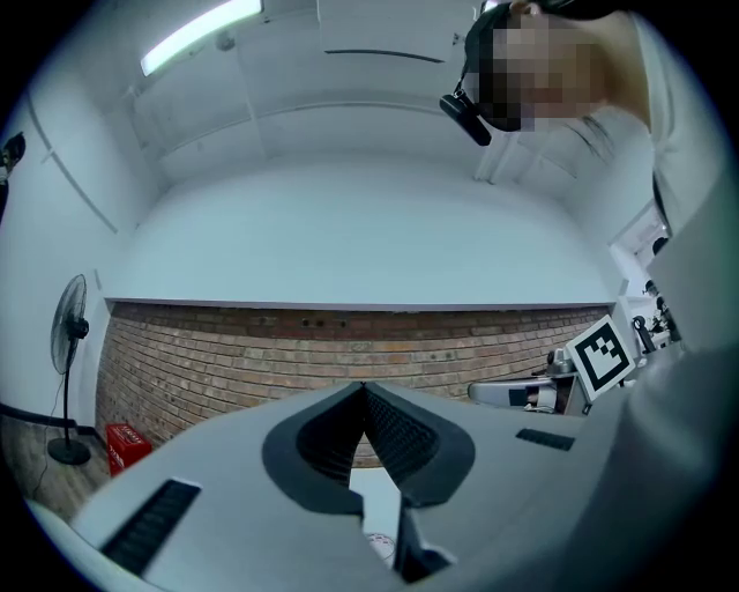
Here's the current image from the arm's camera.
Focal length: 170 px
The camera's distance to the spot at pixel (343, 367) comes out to 0.820 meters.
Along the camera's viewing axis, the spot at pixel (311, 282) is 0.854 meters out.
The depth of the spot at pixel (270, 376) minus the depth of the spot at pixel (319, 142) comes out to -0.721 meters.
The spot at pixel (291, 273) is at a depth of 0.874 meters.
